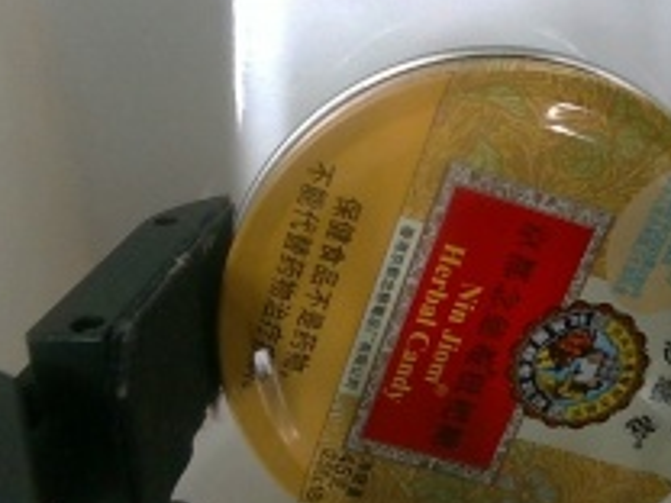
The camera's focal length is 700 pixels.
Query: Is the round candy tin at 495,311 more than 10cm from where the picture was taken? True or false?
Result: False.
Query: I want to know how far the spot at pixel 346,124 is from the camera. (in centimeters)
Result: 7.8cm.
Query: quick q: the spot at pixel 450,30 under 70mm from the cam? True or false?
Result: False.
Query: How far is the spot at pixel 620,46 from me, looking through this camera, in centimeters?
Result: 11.4cm.
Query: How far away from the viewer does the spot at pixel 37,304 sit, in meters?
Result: 0.152m.
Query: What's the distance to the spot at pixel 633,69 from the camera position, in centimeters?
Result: 11.5cm.
